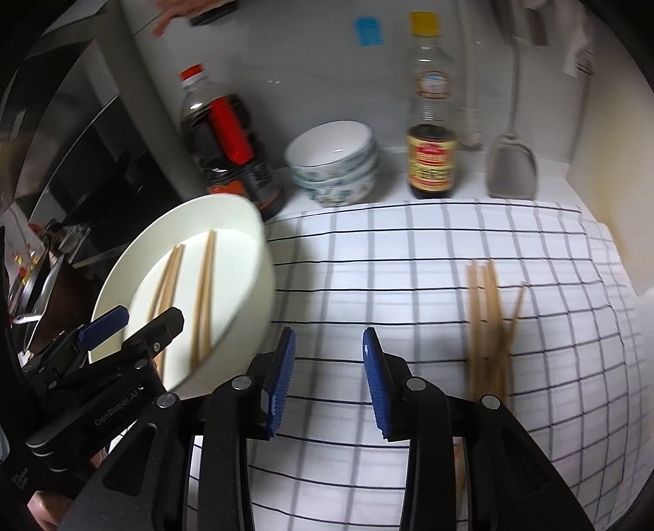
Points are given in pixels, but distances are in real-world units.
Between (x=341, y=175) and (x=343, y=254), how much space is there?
94 millimetres

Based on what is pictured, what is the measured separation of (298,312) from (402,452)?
0.175 m

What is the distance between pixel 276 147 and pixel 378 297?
0.297 metres

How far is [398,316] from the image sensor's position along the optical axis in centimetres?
24.0

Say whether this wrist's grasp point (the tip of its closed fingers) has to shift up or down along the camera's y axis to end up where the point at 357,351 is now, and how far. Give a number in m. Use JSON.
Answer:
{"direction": "down", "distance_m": 0.031}

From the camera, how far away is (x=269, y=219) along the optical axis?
1.214 ft

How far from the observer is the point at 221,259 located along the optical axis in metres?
0.308

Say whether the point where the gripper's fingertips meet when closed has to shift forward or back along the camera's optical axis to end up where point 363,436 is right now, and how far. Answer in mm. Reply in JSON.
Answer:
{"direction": "forward", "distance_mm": 53}

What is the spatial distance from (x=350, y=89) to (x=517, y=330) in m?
0.369

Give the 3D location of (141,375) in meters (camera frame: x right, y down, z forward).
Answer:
(-0.081, 0.042, 0.081)

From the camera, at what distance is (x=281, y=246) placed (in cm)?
32.4

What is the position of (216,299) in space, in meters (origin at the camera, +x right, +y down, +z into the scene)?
(-0.131, 0.024, 0.272)

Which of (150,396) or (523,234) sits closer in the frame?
(150,396)

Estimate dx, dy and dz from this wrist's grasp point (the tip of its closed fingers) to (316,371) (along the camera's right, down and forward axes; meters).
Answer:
(-0.013, 0.051, 0.095)

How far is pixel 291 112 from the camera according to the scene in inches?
12.66

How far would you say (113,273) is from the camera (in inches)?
11.06

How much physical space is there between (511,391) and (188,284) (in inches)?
15.22

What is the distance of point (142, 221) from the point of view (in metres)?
0.405

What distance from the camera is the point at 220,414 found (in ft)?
0.203

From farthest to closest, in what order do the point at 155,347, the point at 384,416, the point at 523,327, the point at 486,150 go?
the point at 486,150
the point at 523,327
the point at 155,347
the point at 384,416

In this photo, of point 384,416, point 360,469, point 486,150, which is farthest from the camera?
point 486,150

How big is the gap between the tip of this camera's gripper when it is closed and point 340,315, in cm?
12.5

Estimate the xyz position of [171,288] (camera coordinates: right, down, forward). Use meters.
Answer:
(-0.214, 0.014, 0.295)

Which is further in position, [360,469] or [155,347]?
[360,469]

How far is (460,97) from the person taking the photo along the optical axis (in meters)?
0.255

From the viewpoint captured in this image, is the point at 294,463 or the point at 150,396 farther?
the point at 294,463

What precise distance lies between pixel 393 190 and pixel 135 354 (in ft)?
1.202
